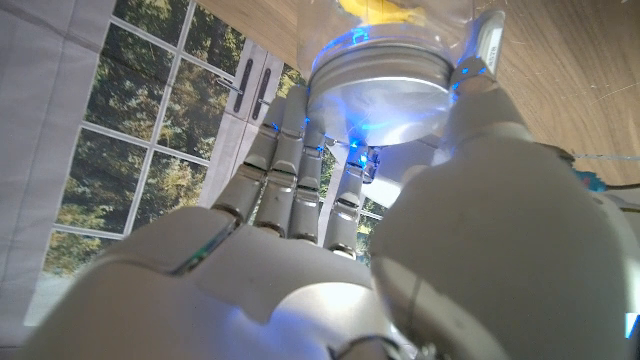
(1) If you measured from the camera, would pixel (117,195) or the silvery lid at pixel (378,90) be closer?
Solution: The silvery lid at pixel (378,90)
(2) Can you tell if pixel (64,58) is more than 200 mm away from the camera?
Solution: Yes
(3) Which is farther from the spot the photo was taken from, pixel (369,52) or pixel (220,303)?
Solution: Pixel (369,52)
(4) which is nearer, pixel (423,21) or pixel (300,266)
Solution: Pixel (300,266)
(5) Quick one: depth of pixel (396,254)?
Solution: 56 mm
